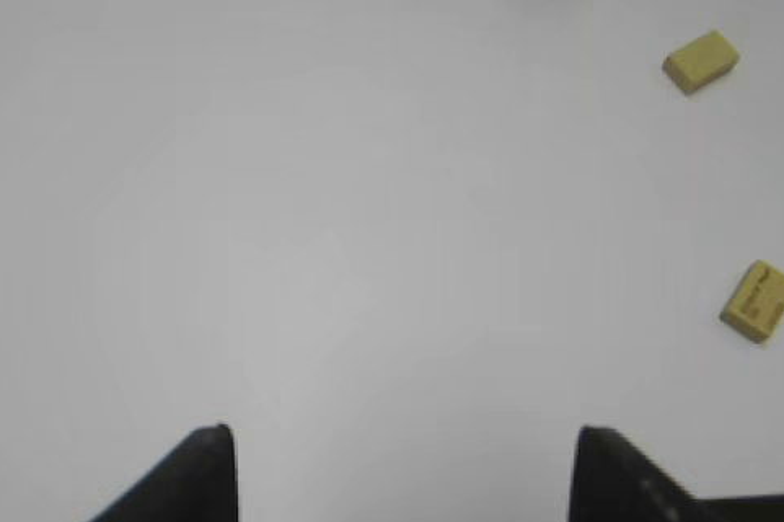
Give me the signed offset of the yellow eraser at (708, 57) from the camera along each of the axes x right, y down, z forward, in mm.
(165, -107, 412)
